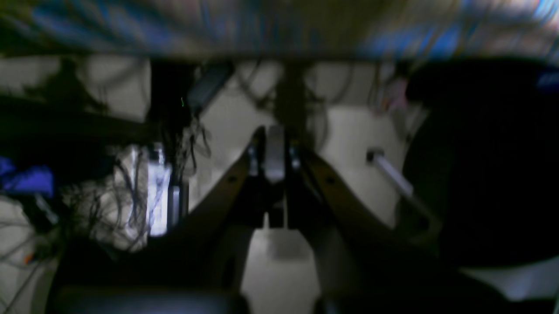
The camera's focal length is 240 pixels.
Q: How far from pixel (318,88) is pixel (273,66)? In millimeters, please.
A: About 122 mm.
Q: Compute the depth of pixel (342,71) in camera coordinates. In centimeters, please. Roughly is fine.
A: I'd say 58 cm.
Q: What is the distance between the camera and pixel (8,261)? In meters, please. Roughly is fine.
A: 0.59 m from the camera.
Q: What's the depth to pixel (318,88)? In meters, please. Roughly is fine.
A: Looks like 0.59 m.
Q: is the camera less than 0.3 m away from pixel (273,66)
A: No.
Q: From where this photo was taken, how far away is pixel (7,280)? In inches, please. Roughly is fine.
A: The camera is 23 in from pixel (7,280).
